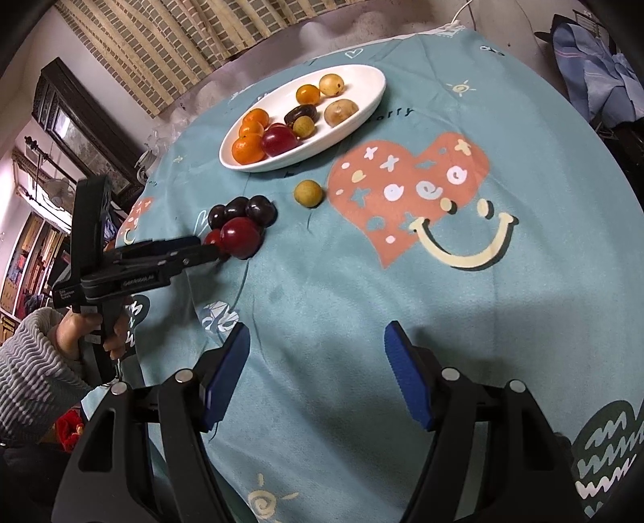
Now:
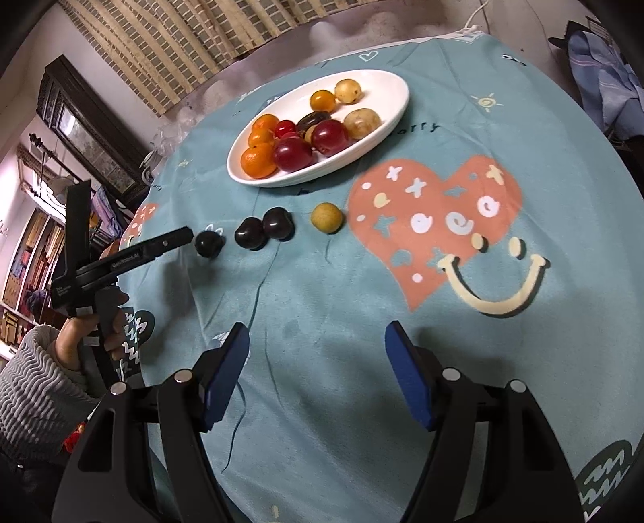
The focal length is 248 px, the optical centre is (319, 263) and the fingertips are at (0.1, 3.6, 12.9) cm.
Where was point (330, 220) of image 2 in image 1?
[310, 194]
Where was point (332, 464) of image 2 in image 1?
[314, 422]
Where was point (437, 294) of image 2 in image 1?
[409, 252]
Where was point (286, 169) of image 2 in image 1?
[272, 154]
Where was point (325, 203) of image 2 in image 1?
[306, 180]
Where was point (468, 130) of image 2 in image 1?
[441, 112]
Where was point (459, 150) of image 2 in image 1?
[430, 130]
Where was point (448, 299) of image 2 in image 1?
[419, 256]
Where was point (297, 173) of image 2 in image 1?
[282, 156]
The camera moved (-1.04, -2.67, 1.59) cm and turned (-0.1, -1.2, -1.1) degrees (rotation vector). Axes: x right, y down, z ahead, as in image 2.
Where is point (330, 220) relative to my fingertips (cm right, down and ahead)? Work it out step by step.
Match in image 1: (310, 194)
Lens distortion: small
Without the rotation = (310, 194) rotated by (0.1, 1.2, 1.1) degrees = (317, 193)
Shift in y = 193 - 220 = -27 px
Pixels from centre = 193 - 263 = -70 px
Depth = (focal length * move down - pixels from centre * move ahead) / shift = (248 * (-2.67) - (-70) * 1.59) / (-27) = (-662.16 - (-111.3)) / (-27) = -550.86 / (-27) = 20.4 cm
Right of the camera = (x - centre x) * depth / focal length = (330 - 319) * 20.4 / 248 = 0.9 cm
Down from the camera = (y - centre y) * depth / focal length = (220 - 263) * 20.4 / 248 = -3.5 cm
Offset = (right, down, depth) - fingertips = (0.9, -3.5, 20.4) - (0.1, 3.6, 12.9) = (0.8, -7.1, 7.5) cm
Would closing now pinch that exact spot? no
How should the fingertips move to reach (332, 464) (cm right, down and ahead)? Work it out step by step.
Match in image 1: (314, 422)
Lens distortion: too large to triangulate
Depth by eye: about 12.0 cm
Right of the camera: about 0.8 cm
Down from the camera: about 13.0 cm
Offset = (right, down, depth) - fingertips = (0.8, 13.0, 12.0) - (0.1, 3.6, 12.9) = (0.7, 9.4, -0.9) cm
Would closing now pinch that exact spot? no
